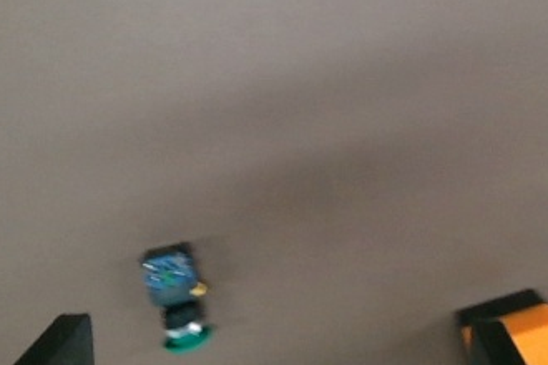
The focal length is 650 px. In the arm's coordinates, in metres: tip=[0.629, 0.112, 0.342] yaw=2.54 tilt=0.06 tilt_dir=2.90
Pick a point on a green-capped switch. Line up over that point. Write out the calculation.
Green-capped switch: at (178, 297)
Where the gripper would land: (288, 136)
Gap right in the image ≈ -0.086 m
Gap up in the image ≈ -0.120 m
Image right, in the arm's axes = (cos(yaw), sin(yaw)) = (cos(2.54), sin(2.54)) = (-0.824, 0.566)
Image up, in the arm's axes = (-sin(yaw), cos(yaw)) = (-0.566, -0.824)
Move = gap right · image right + gap up · image up = -0.086 · (-0.824, 0.566) + (-0.120) · (-0.566, -0.824) = (0.139, 0.050) m
Goal = tip + move = (0.629, 0.112) + (0.139, 0.050) = (0.768, 0.162) m
Length of the move = √(0.139² + 0.050²) = 0.148 m
Already lined up (within 0.02 m)? 0.148 ≥ 0.02, so no
